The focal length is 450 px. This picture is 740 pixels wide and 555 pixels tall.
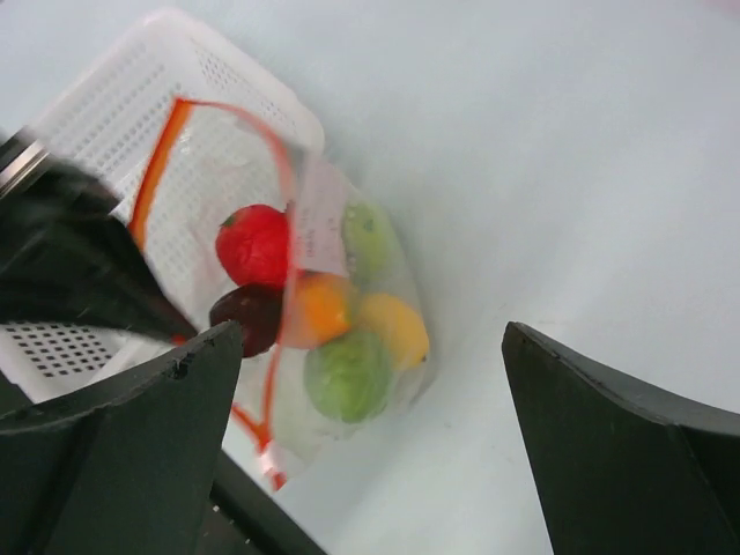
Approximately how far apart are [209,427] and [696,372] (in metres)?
0.470

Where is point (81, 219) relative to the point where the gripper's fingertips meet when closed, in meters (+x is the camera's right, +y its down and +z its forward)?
(-0.124, -0.041, 0.044)

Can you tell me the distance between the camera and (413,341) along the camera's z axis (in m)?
0.431

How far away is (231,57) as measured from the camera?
1.468 feet

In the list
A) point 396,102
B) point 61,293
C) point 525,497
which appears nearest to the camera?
point 61,293

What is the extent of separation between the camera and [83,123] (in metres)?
0.492

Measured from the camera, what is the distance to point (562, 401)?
0.106m

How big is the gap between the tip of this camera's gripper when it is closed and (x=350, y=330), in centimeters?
21.5

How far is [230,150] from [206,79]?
0.264ft

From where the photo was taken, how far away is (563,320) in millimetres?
451

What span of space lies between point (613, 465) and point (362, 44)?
576 mm

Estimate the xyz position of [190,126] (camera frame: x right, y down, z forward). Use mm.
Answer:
(-224, -184, 554)

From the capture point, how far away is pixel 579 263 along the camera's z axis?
1.513 ft

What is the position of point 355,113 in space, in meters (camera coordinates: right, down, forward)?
(-0.021, -0.192, 0.535)

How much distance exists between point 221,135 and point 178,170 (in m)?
0.066

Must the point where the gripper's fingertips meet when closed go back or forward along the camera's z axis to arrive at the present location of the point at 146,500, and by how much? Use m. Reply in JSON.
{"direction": "back", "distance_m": 0.059}

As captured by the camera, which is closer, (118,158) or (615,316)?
(615,316)

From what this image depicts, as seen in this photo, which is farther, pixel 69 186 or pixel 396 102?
pixel 396 102

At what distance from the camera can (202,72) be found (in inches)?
19.30

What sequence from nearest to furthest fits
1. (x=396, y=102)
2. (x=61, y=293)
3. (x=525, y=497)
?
(x=61, y=293) < (x=525, y=497) < (x=396, y=102)

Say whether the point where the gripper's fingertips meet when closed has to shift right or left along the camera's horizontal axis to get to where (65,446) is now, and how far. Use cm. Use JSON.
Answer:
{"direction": "left", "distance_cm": 4.5}

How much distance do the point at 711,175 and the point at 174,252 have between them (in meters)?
0.586

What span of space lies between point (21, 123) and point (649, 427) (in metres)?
0.759

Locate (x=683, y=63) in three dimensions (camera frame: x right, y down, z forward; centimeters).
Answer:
(34.4, -23.6, 49.7)

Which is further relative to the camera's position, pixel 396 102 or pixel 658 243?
pixel 396 102

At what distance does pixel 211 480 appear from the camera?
12.5 cm

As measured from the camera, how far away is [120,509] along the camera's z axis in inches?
3.21
